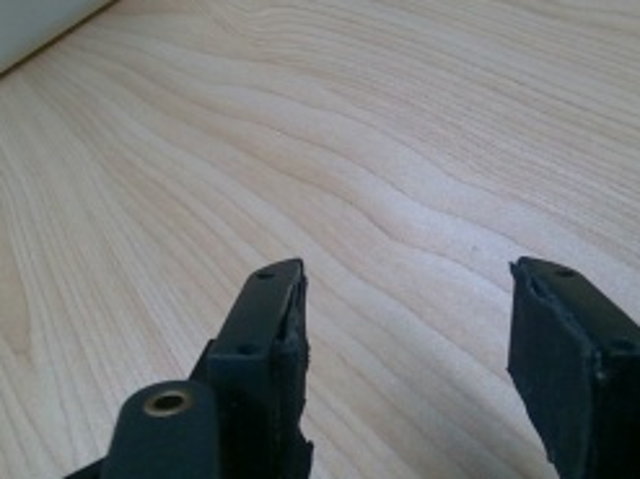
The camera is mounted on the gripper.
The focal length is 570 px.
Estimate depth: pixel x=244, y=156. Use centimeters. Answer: About 21.1 cm.
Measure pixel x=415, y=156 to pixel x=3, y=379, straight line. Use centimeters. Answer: About 14.7 cm.
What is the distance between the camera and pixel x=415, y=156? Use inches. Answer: About 7.2 in.
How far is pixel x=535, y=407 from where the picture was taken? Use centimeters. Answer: About 8.5 cm.
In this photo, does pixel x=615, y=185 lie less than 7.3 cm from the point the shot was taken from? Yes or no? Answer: No.
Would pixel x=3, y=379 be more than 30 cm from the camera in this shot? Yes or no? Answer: No.
